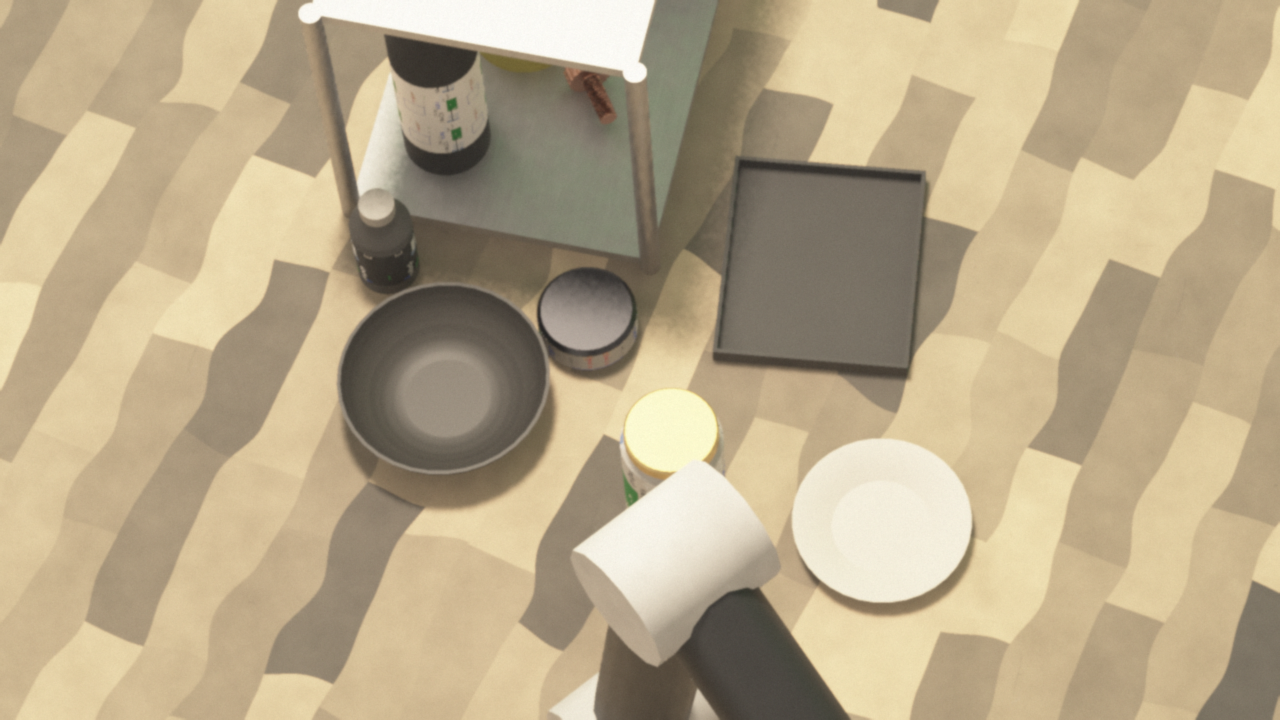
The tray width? The estimated width of the tray is 16 centimetres.
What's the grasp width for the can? In reality, the can is 8 centimetres wide.
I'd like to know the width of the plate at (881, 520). The real width of the plate at (881, 520) is roughly 15 centimetres.
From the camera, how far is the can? Relative to the camera, the can sits at a depth of 347 centimetres.
